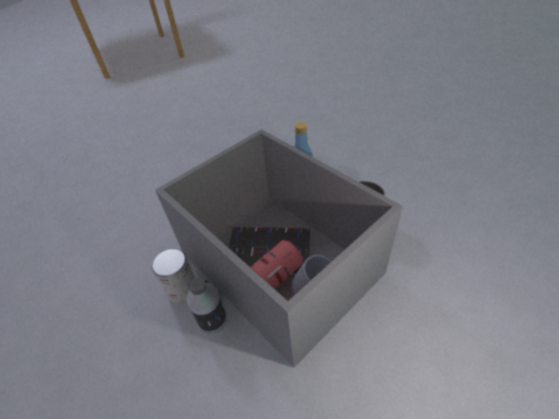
What's the camera depth reading for the jar at (x=279, y=264) in m? Tell me briefly.
=> The jar at (x=279, y=264) has a depth from the camera of 0.746 meters.
Judging from the image, how far is the bottle at (x=206, y=306) from the can at (x=173, y=274) in m? Tell me briefly.
=> The 3D distance between the bottle at (x=206, y=306) and the can at (x=173, y=274) comes to 0.108 meters.
Determine whether the bottle at (x=206, y=306) is positioned farther from the camera than the spot at (x=169, y=33). True or false?
=> false
In this picture, how far from the camera is the can at (x=173, y=274) in m? Tell me briefly.
=> The distance from the camera to the can at (x=173, y=274) is 0.711 meters.
Check if the spot at (x=278, y=304) is closer to camera than the spot at (x=146, y=271). True or false?
=> true
